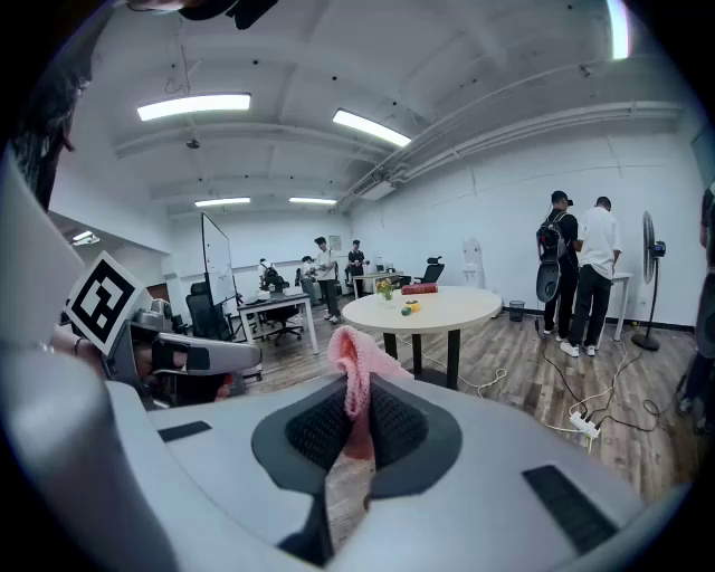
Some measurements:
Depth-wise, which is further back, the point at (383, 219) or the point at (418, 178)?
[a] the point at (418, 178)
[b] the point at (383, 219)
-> b
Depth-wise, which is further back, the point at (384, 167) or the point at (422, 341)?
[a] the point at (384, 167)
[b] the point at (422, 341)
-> a
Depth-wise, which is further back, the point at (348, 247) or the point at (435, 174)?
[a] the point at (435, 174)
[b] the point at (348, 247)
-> b
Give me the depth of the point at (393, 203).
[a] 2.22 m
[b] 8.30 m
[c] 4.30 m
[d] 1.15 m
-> c
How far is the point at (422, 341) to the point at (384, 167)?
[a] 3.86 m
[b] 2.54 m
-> a
